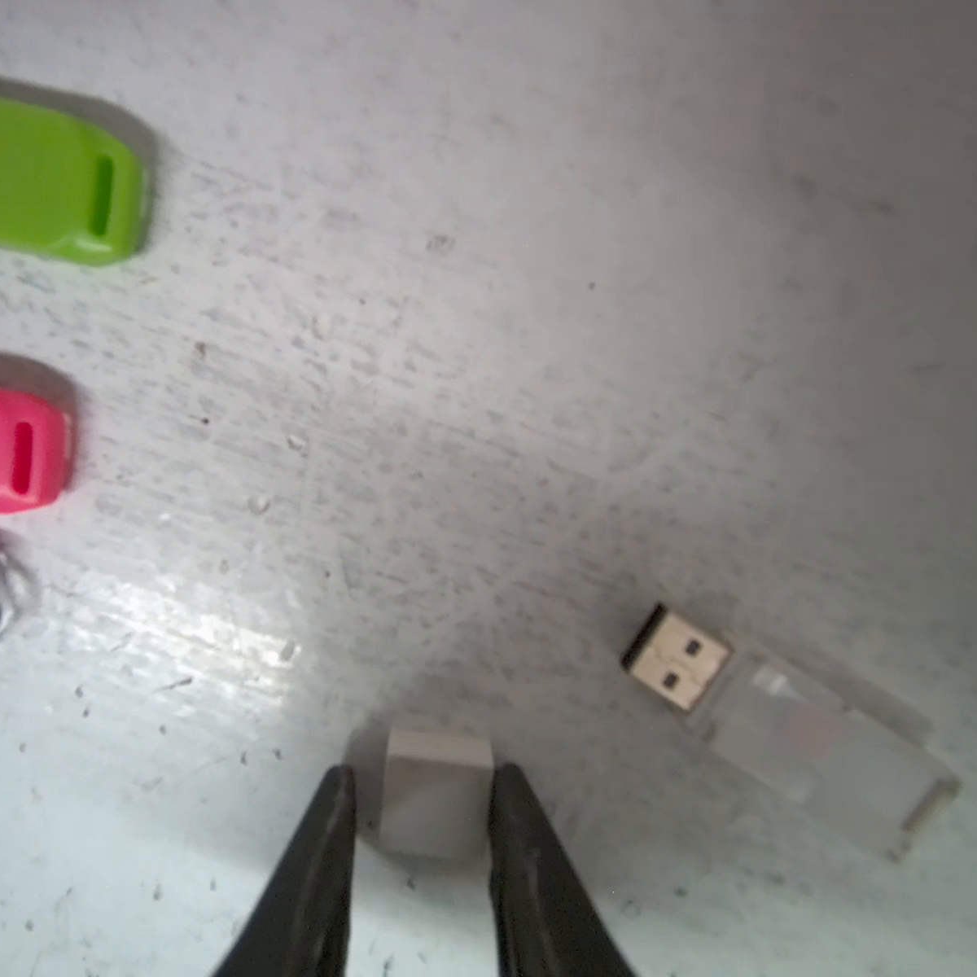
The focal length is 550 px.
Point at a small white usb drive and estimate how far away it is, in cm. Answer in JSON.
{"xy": [731, 686], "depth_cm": 8.5}
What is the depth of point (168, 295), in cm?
8.6
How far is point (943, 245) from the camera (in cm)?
8.2
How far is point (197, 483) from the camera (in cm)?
9.0
